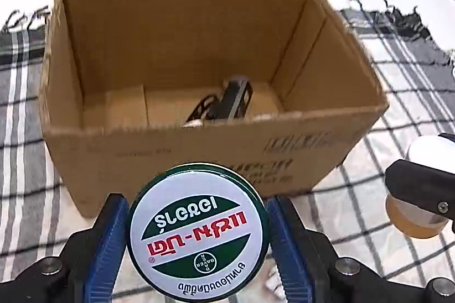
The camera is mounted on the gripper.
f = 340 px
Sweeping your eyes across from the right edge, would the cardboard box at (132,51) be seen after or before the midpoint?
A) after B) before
A
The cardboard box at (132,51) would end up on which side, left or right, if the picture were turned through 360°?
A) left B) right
A
